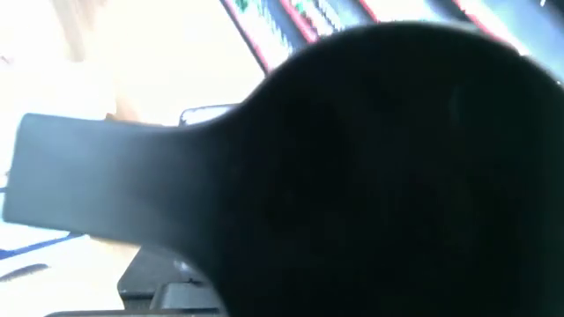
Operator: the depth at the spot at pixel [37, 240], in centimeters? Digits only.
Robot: 29.8
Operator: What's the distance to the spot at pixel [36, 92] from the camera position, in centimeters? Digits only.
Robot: 35.7
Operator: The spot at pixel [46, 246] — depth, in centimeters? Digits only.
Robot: 30.3
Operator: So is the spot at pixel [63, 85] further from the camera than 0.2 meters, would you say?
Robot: yes
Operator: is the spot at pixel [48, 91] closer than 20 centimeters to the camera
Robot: no
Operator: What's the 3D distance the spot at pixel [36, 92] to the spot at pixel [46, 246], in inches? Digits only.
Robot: 7.6
